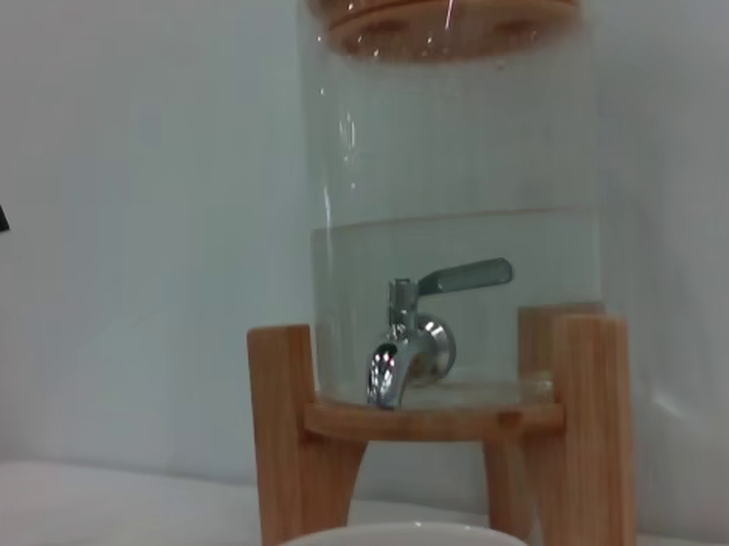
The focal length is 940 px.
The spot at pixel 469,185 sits 44.0 centimeters from the camera.
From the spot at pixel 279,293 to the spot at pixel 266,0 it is 22.3 centimeters.
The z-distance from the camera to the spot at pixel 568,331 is 42.4 centimeters.
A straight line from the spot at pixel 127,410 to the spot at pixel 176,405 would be 6.4 centimeters long.
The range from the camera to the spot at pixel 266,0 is 71.7 centimeters.
